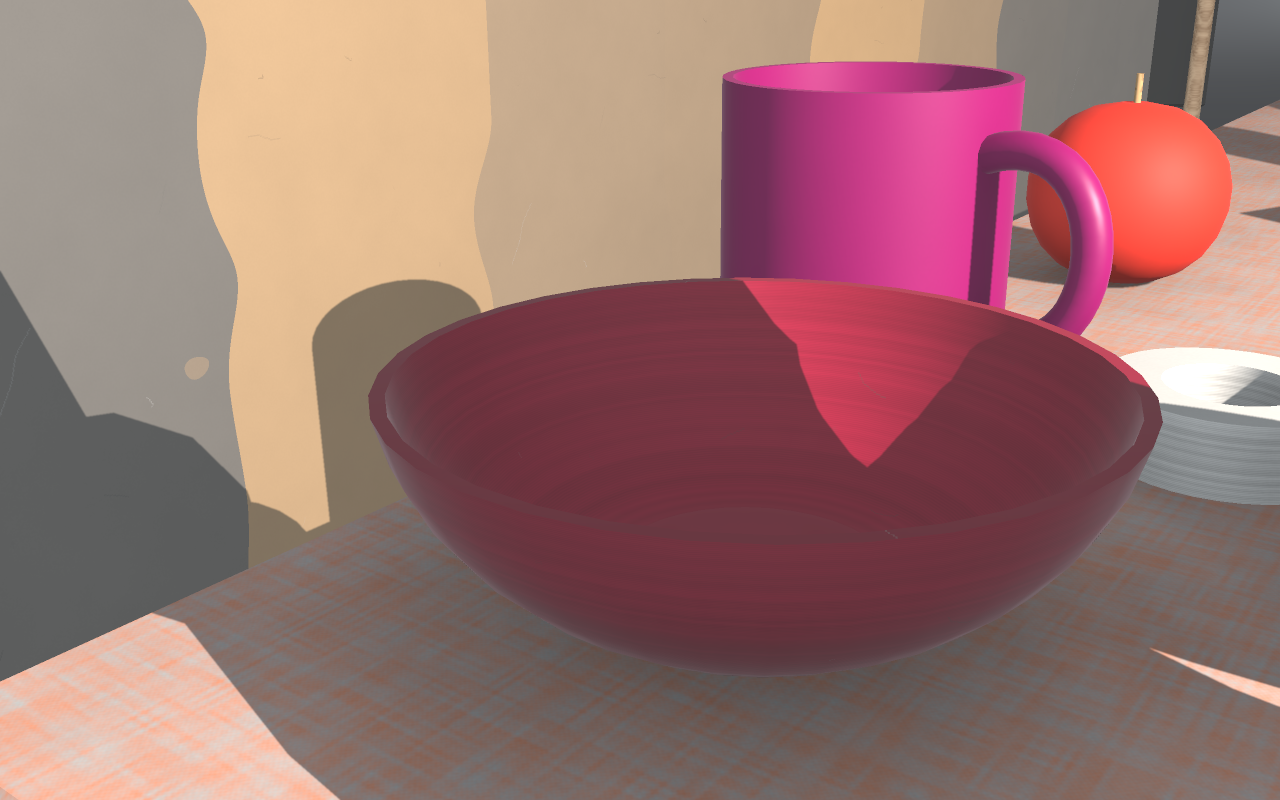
Which of the mug at x=897, y=181 and the point at x=739, y=645 is at the front, depth-wise?
The point at x=739, y=645

what depth is the bowl at x=763, y=457 at
0.301 metres

I want to know how far the point at x=997, y=146 is from the camera.
0.326 metres

Does the point at x=434, y=210 appear closer to the camera than the point at x=430, y=380 in this picture? Reply YES or NO.
NO

Is the point at x=574, y=473 more than 0.2 metres from where the picture was taken? Reply YES or NO.
YES

Estimate the distance from the camera to the point at x=973, y=474.
0.275 metres

I'd like the distance from the camera to the point at x=936, y=278.
0.337 metres

